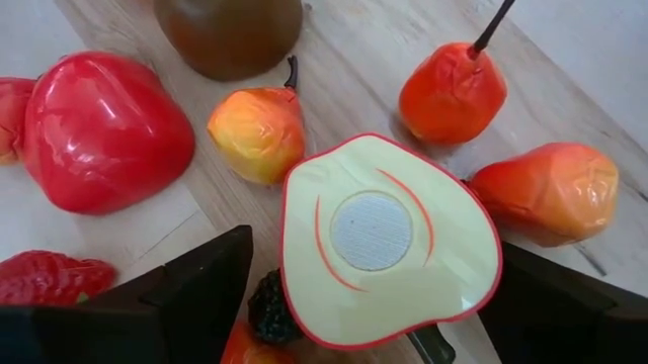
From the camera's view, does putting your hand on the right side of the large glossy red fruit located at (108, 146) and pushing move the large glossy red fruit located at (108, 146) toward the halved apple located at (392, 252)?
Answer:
no
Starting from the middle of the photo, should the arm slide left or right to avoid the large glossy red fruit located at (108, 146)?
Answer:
right
